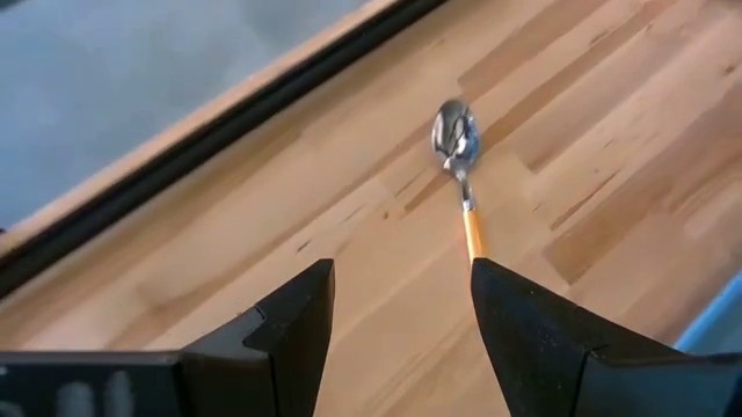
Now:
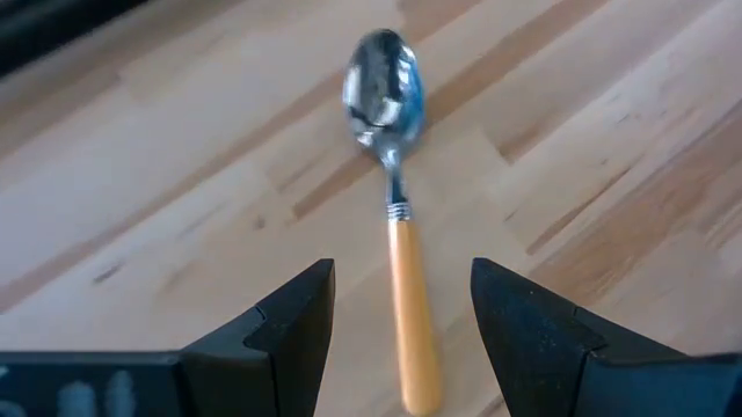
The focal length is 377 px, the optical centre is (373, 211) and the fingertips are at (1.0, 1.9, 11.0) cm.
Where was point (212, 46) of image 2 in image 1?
[352, 113]
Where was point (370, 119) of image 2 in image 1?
[449, 153]
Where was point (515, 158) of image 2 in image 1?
[538, 170]
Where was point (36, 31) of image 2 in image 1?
[258, 114]
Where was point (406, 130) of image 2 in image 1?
[470, 156]
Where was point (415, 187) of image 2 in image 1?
[477, 190]
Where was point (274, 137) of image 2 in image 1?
[391, 164]
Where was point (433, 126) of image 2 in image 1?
[485, 153]
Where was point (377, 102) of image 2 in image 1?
[453, 143]
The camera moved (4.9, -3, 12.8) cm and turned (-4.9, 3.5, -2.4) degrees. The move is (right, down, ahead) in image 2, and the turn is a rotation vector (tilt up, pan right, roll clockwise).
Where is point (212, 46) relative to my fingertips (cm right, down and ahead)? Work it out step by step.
Same point in image 1: (352, 113)
Lens distortion: small
Without the rotation = (352, 113) rotated by (4.9, -3.5, 2.4) degrees = (333, 76)
Shift in x = 333 − 212 = 121 px
Pixels from centre = 333 − 373 = -40 px
Depth = (focal length × move right − pixels from centre × move ahead) / shift = (377 × 4.9 − (-40) × 12.8) / 121 = (1847.3 − (-512)) / 121 = 2359.3 / 121 = 19.5 cm
Right of the camera = (x − centre x) × depth / focal length = (212 − 373) × 19.5 / 377 = -8.3 cm
Down from the camera = (y − centre y) × depth / focal length = (46 − 211) × 19.5 / 377 = -8.5 cm
Offset = (right, down, depth) − fingertips = (-8.3, -8.5, 19.5) − (1.0, 1.9, 11.0) = (-9.3, -10.4, 8.5) cm
Between the fingers? no
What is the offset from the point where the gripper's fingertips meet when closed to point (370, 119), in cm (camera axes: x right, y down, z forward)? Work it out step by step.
Same point in image 1: (449, 153)
Lens distortion: small
Without the rotation = (449, 153) rotated by (4.9, -3.5, 2.4) degrees = (429, 123)
Shift in x = 429 − 370 = 59 px
Pixels from centre = 429 − 373 = 56 px
Depth = (focal length × move right − pixels from centre × move ahead) / shift = (377 × 4.9 − 56 × 12.8) / 59 = (1847.3 − 716.8) / 59 = 1130.5 / 59 = 19.2 cm
Right of the camera = (x − centre x) × depth / focal length = (370 − 373) × 19.2 / 377 = -0.2 cm
Down from the camera = (y − centre y) × depth / focal length = (119 − 211) × 19.2 / 377 = -4.7 cm
Offset = (right, down, depth) − fingertips = (-0.2, -4.7, 19.2) − (1.0, 1.9, 11.0) = (-1.2, -6.6, 8.2) cm
Between the fingers? no
